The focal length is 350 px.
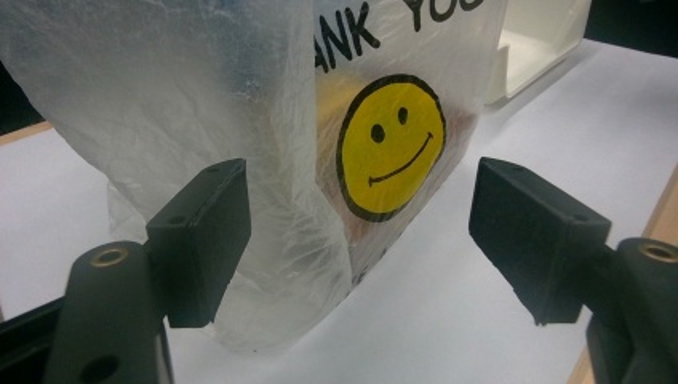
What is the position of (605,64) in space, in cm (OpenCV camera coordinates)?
(38.6, -18.5, 49.9)

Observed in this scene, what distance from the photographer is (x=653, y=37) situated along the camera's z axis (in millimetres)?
528

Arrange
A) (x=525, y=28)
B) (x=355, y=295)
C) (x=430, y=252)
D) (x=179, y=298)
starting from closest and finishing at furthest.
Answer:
(x=179, y=298) < (x=355, y=295) < (x=430, y=252) < (x=525, y=28)

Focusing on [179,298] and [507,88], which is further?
[507,88]

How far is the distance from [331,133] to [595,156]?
12.67 inches

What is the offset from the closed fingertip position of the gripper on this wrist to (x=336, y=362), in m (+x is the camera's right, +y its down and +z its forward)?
(-0.011, 0.100, 0.097)

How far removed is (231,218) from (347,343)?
0.156 m

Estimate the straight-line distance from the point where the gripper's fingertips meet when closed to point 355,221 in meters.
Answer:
0.108

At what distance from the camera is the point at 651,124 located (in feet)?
1.294

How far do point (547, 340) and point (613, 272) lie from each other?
19.0 cm

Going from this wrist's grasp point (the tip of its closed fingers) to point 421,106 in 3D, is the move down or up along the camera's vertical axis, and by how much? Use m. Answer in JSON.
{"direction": "up", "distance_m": 0.061}

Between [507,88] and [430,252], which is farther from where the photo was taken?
[507,88]

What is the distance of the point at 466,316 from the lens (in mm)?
232

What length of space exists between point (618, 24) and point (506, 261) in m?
0.657

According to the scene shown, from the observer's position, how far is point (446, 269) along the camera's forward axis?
259 mm

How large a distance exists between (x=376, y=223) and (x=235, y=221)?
0.153 metres

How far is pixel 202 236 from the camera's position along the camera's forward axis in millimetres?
75

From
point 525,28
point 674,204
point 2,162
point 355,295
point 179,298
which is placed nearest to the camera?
point 179,298

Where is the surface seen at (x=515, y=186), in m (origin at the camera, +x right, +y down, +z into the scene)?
(0.045, -0.002, 0.088)

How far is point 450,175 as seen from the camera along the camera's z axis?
33.3cm

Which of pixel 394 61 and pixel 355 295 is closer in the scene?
pixel 394 61

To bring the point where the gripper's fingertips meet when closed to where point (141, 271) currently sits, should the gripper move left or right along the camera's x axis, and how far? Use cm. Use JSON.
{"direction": "left", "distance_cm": 4.8}

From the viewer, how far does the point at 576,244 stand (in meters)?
0.073

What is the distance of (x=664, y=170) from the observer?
33.9 centimetres

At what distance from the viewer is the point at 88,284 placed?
6.2 centimetres

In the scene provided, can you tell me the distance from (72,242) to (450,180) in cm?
32.7

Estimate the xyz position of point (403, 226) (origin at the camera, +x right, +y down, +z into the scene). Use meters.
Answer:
(0.052, 0.027, 0.281)
